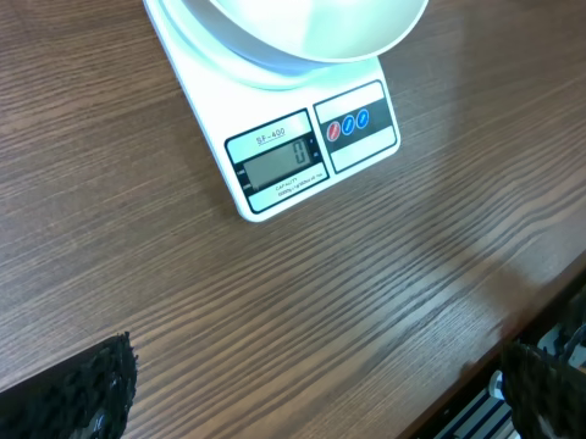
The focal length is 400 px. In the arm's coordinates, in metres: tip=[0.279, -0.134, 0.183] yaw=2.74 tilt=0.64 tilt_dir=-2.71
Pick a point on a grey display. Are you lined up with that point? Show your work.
Grey display: pixel (285, 159)
Going straight down, the gripper lands at: (198, 269)
Gap right in the image ≈ 0.056 m
Gap up in the image ≈ 0.077 m
Image right, in the arm's axes = (cos(yaw), sin(yaw)) = (cos(2.74), sin(2.74)) = (-0.920, 0.391)
Image up, in the arm's axes = (-sin(yaw), cos(yaw)) = (-0.391, -0.920)
Move = gap right × image right + gap up × image up = 0.056 × (-0.920, 0.391) + 0.077 × (-0.391, -0.920) = (-0.082, -0.049) m
Goal = tip + move = (0.279, -0.134) + (-0.082, -0.049) = (0.197, -0.183) m
Distance to move = √((-0.082)² + (-0.049)²) = 0.096 m
Lined up (within 0.02 m)? 0.096 ≥ 0.02, so no
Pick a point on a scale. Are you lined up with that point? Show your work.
Scale: pixel (298, 128)
Going straight down, the gripper lands at: (198, 269)
Gap right in the image ≈ 0.066 m
Gap up in the image ≈ 0.100 m
Image right, in the arm's axes = (cos(yaw), sin(yaw)) = (cos(2.74), sin(2.74)) = (-0.920, 0.391)
Image up, in the arm's axes = (-sin(yaw), cos(yaw)) = (-0.391, -0.920)
Move = gap right × image right + gap up × image up = 0.066 × (-0.920, 0.391) + 0.100 × (-0.391, -0.920) = (-0.100, -0.066) m
Goal = tip + move = (0.279, -0.134) + (-0.100, -0.066) = (0.179, -0.200) m
Distance to move = √((-0.100)² + (-0.066)²) = 0.120 m
Lined up (within 0.02 m)? 0.120 ≥ 0.02, so no
